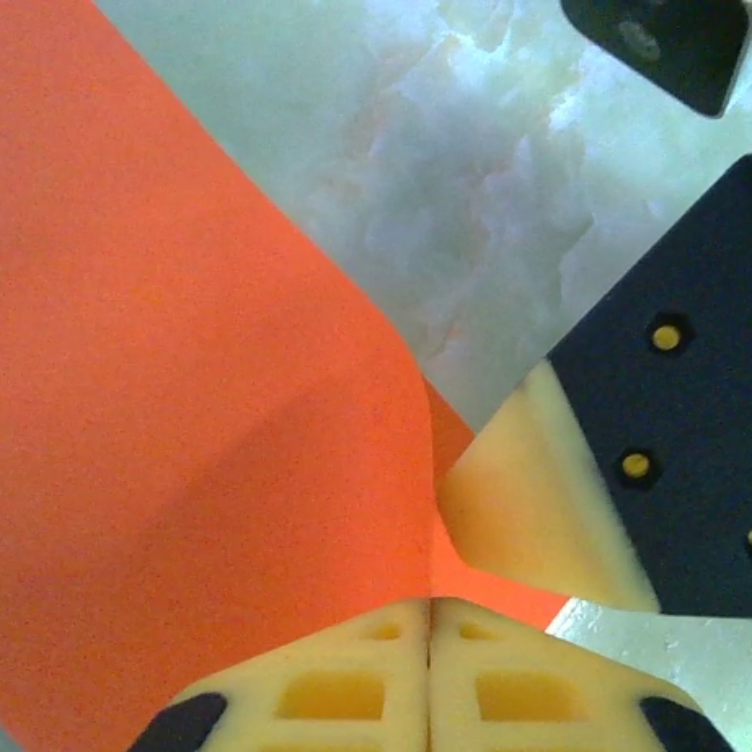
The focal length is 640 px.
Input: Tell me if the tool tip is pointed at the orange paper at pixel (145, 408) with no more than 30 mm of miss. Yes or no?
Output: No.
Input: how much further does the gripper need to advance to be level with the orange paper at pixel (145, 408)
(Unit: mm)
Output: 36
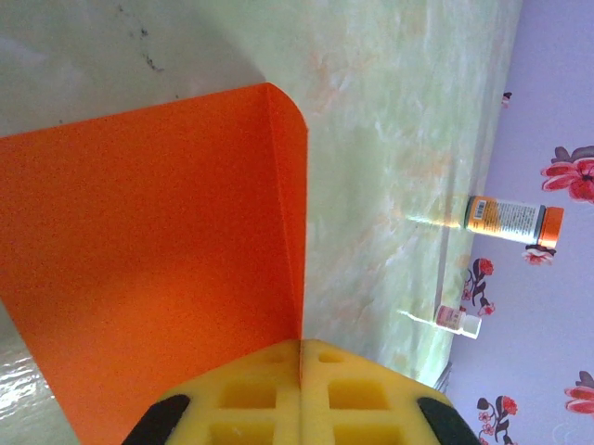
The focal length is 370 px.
Input: how much further does the gripper need to advance to be level with the sheet at pixel (158, 260)
(Unit: mm)
Output: 20
